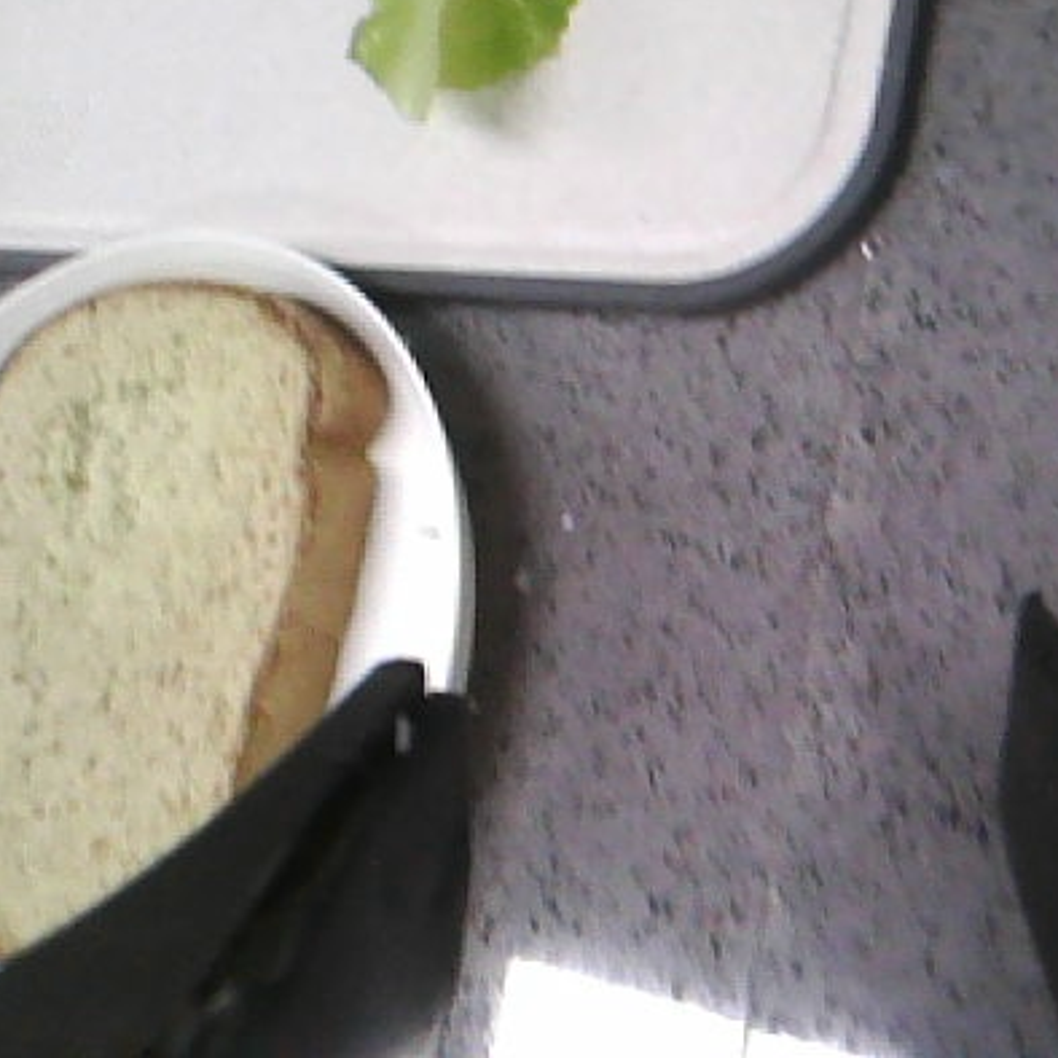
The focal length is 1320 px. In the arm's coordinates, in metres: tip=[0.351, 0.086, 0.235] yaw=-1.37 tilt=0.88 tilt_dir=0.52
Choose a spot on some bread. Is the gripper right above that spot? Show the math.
Bread: at (127, 594)
Spot straight below the gripper: (1001, 876)
Gap right in the image ≈ -0.164 m
Gap up in the image ≈ 0.060 m
Image right, in the arm's axes = (cos(yaw), sin(yaw)) = (cos(-1.37), sin(-1.37)) = (0.199, -0.980)
Image up, in the arm's axes = (-sin(yaw), cos(yaw)) = (0.980, 0.199)
Move = gap right · image right + gap up · image up = -0.164 · (0.199, -0.980) + 0.060 · (0.980, 0.199) = (0.026, 0.173) m
New position = tip + move = (0.351, 0.086) + (0.026, 0.173) = (0.377, 0.259) m
Distance to move = √(0.026² + 0.173²) = 0.175 m
Lined up (within 0.02 m)? 0.175 ≥ 0.02, so no
